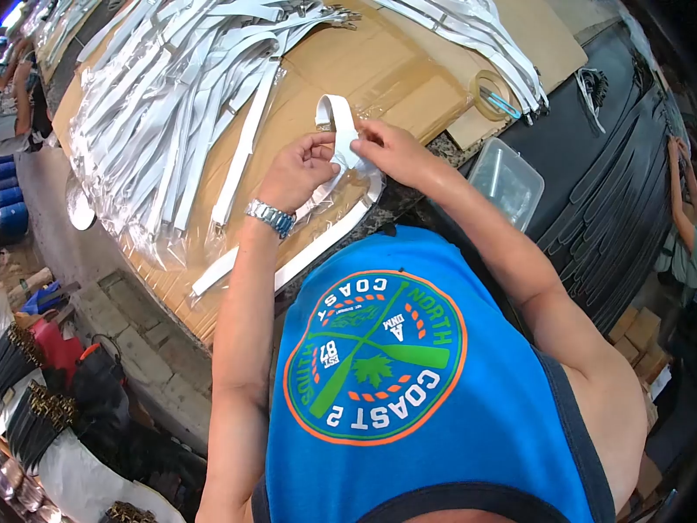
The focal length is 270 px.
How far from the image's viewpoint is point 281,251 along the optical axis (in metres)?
0.479

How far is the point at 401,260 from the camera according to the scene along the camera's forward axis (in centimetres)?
31.9

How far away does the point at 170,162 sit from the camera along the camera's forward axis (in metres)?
0.398

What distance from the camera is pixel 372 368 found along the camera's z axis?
216 millimetres

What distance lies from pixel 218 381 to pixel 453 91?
0.585 metres

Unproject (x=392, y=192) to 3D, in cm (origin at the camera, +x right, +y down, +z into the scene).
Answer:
(8.2, -12.6, 47.7)

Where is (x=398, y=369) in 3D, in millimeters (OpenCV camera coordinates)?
(43, 89, 209)

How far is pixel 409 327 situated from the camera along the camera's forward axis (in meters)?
0.237

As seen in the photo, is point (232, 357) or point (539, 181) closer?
point (232, 357)

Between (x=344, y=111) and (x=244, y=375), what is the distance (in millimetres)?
372

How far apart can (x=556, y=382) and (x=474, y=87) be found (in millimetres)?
483

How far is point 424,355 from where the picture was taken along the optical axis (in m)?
0.207

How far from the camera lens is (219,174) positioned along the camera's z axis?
0.441 metres

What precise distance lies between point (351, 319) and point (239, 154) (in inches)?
14.04

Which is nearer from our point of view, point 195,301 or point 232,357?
point 232,357

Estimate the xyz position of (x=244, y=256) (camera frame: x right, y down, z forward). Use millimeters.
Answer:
(-120, -6, 296)

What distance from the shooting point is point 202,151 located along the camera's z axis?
41.5 centimetres

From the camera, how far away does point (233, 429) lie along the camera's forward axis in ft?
0.724

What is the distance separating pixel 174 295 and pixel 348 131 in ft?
1.648

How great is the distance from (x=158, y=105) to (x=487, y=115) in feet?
1.950
